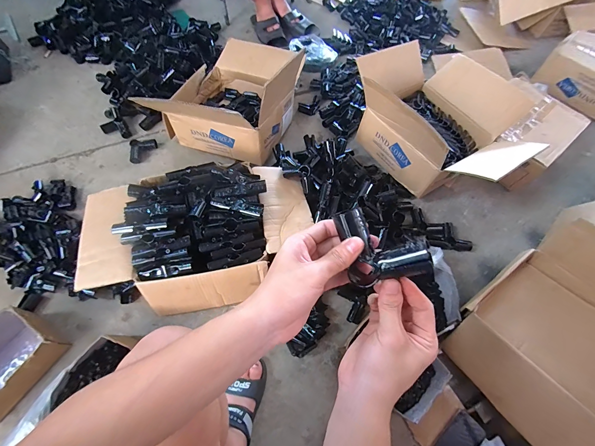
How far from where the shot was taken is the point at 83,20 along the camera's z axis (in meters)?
1.133

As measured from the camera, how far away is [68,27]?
1.150 metres

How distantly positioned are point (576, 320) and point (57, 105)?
1.738 m

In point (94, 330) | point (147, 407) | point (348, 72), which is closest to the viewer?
point (147, 407)

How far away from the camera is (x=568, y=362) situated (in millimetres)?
625

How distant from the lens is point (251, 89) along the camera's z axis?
104.0cm

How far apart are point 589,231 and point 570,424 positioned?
403 millimetres

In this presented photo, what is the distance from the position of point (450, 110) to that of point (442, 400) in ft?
2.907

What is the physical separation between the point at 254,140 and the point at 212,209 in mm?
271

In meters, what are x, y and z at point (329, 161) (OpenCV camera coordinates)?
(0.095, -0.185, 0.835)

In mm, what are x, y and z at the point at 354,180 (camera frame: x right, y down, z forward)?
(166, -124, 818)

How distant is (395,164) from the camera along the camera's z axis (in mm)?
900

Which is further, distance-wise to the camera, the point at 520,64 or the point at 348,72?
the point at 520,64

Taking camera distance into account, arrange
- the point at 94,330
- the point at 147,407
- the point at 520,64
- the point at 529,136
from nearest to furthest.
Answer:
1. the point at 147,407
2. the point at 94,330
3. the point at 529,136
4. the point at 520,64

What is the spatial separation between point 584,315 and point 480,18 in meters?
1.412

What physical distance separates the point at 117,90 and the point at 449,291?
1.269 metres

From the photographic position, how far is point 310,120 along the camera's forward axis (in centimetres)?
104.4

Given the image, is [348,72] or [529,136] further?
[348,72]

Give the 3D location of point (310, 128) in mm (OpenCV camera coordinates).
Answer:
(49, -349, 1034)

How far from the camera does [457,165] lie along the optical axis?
2.525 ft

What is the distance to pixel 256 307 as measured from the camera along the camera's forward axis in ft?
0.834

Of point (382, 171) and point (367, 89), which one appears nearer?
point (367, 89)

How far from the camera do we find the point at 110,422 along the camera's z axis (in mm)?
239
